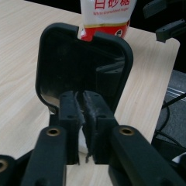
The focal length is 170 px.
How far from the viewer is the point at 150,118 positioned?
0.918 feet

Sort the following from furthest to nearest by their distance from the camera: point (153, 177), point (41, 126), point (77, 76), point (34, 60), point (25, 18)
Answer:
point (25, 18) > point (34, 60) > point (41, 126) > point (77, 76) > point (153, 177)

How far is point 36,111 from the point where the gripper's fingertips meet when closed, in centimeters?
16.7

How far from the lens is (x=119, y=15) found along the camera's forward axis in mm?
341

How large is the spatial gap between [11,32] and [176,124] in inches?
40.03

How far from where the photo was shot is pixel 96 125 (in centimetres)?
7.9

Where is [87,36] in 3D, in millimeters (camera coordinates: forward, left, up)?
(352, 13, 118)

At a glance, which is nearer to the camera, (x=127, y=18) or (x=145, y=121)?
(x=145, y=121)

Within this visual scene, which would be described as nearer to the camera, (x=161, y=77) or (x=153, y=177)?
(x=153, y=177)

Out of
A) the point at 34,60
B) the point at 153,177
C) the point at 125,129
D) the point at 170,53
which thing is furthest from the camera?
the point at 170,53

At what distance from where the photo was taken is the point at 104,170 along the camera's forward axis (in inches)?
8.42

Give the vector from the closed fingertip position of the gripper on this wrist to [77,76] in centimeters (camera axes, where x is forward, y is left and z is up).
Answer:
(3.8, 0.6, 2.3)

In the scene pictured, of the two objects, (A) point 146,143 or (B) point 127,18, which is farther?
(B) point 127,18

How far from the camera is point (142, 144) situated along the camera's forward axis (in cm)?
6.6

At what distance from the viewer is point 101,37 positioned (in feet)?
0.39

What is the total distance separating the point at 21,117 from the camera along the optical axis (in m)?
0.25

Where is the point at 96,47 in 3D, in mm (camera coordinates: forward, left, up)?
(125, -2, 33)

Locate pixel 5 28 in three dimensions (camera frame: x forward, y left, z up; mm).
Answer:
(427, 238, 178)

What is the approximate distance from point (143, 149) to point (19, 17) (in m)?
0.54

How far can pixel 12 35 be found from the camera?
40.5 cm

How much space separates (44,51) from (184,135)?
1.08 meters

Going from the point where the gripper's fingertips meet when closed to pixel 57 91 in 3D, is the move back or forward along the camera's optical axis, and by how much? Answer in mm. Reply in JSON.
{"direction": "forward", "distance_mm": 52}

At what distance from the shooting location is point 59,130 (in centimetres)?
7.1

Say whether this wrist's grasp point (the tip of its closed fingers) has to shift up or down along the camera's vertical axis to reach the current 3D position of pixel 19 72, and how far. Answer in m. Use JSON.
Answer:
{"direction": "up", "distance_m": 0.048}

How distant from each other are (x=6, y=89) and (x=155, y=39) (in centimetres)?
38.2

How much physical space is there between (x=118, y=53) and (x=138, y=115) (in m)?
0.18
